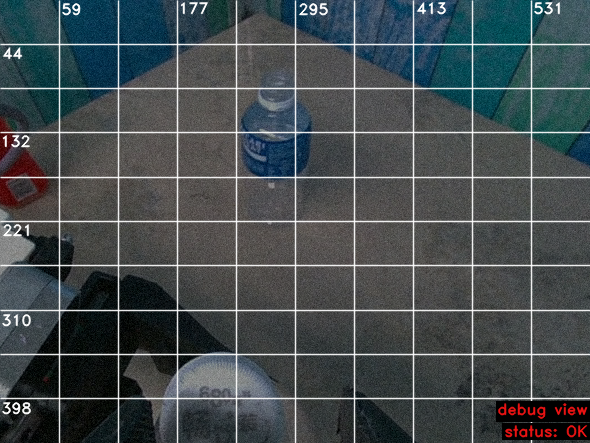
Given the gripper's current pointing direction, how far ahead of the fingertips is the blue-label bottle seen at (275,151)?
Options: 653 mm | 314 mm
314 mm
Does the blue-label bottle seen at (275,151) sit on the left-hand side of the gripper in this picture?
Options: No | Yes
No
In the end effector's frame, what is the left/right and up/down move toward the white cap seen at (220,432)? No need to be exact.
left: 6 mm, down: 3 mm
